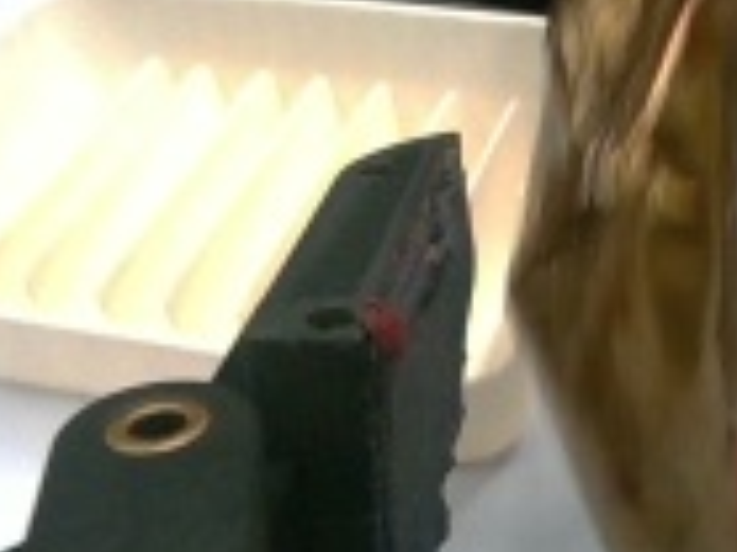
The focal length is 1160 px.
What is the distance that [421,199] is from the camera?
9.8 cm

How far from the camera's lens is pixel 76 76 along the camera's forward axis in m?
0.488

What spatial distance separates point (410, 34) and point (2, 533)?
22.0 cm

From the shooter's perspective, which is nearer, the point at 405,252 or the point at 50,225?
the point at 405,252

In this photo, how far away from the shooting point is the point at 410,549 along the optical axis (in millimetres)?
86

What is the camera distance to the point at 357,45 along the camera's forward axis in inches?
17.63

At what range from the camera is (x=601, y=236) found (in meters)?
0.121

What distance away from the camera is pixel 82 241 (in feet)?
1.359

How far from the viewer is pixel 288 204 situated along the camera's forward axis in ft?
1.353

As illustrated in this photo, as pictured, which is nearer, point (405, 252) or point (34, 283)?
point (405, 252)

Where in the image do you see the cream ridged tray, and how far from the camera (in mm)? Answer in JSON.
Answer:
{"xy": [182, 183], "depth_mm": 423}

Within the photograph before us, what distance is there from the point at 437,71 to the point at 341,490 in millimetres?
371

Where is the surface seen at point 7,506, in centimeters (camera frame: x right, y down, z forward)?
(-11.5, 7.5, 41.2)

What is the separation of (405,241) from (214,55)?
0.396 metres

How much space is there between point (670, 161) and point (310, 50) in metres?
0.346

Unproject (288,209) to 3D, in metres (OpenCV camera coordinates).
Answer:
(-0.026, -0.023, 0.411)

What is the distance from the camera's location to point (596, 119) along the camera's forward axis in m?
0.128
